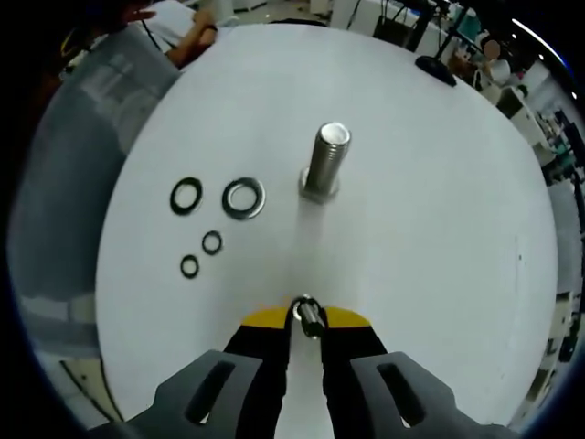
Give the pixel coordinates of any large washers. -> (243,197)
